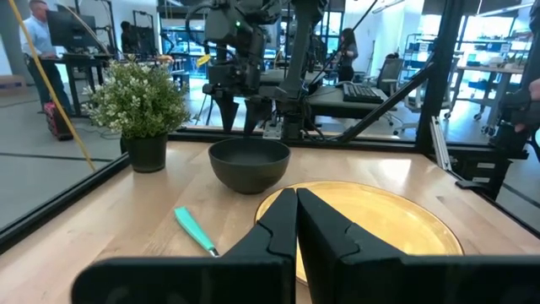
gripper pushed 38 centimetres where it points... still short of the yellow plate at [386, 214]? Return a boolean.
false
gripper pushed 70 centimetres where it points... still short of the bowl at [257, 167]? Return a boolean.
false
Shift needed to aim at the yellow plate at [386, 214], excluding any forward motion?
right 17.0 centimetres and down 18.1 centimetres
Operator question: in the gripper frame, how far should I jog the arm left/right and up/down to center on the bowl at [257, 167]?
left 3.5 centimetres and down 11.5 centimetres
